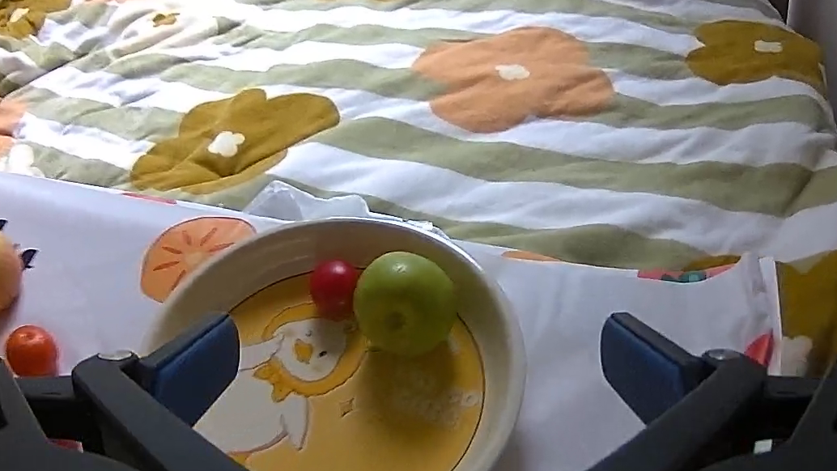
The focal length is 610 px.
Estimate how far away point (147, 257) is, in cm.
39.6
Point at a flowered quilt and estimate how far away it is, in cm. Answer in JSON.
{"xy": [407, 83], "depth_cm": 85.8}
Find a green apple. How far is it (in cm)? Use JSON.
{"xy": [405, 303], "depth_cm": 28.9}
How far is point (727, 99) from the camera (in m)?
0.744
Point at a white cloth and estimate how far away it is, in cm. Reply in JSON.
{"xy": [82, 237], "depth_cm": 41.7}
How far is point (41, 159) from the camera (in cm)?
85.8
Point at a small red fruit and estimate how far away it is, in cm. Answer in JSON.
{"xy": [334, 287], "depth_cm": 33.1}
